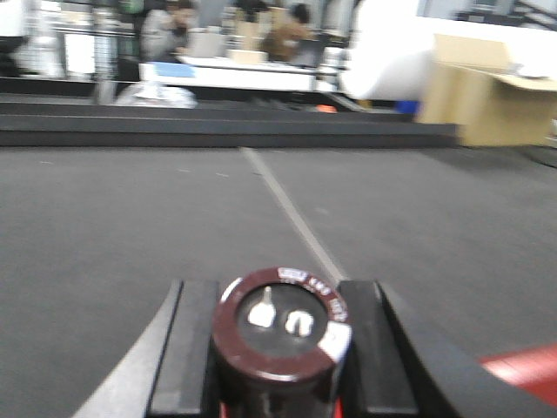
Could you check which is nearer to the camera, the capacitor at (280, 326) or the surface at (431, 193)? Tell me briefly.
the capacitor at (280, 326)
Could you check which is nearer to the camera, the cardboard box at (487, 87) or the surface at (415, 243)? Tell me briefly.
the surface at (415, 243)
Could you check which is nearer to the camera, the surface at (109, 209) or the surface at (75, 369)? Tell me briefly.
the surface at (75, 369)
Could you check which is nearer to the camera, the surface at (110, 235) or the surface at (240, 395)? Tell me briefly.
the surface at (240, 395)
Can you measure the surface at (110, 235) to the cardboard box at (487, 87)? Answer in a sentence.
They're about 116.6cm apart.
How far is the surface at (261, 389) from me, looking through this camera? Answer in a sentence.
The depth is 8.4cm.
